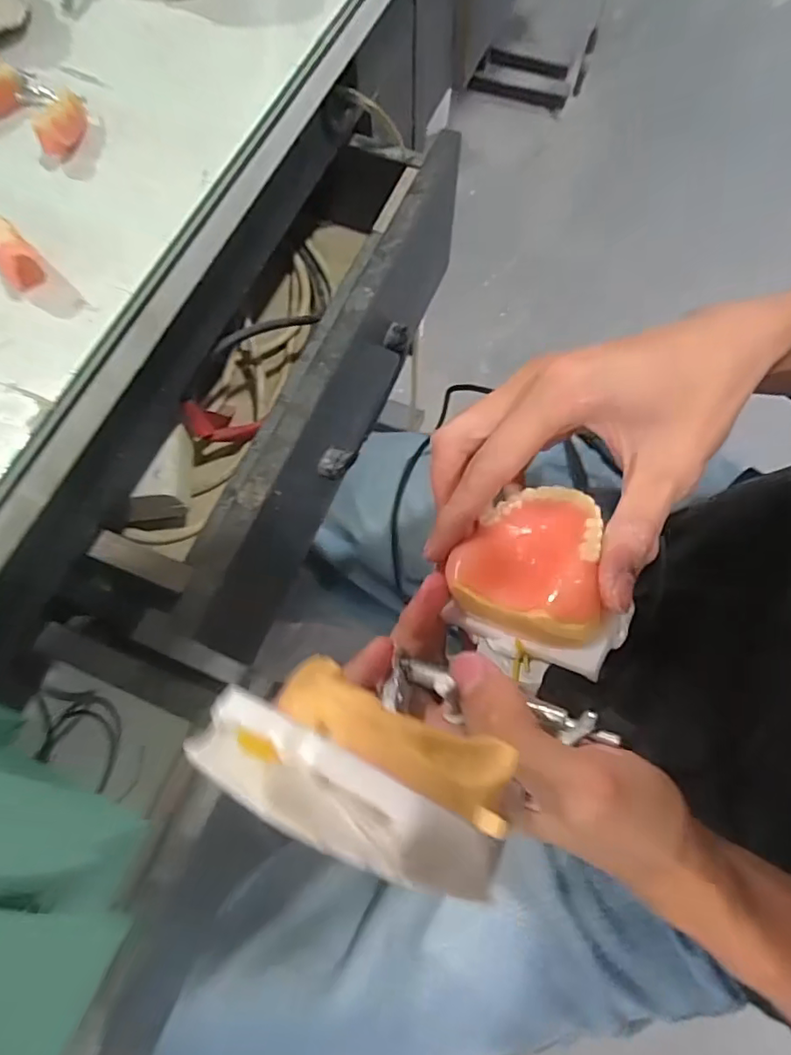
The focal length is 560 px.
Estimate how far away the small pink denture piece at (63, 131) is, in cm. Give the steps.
Edge pixels: (60, 94), (60, 162)
True size ≈ 3.0 cm
Apparent size = 162 − 94 = 68 px
Depth = focal length × true size / apparent size = 560 × 3.0 / 68 = 24.7 cm
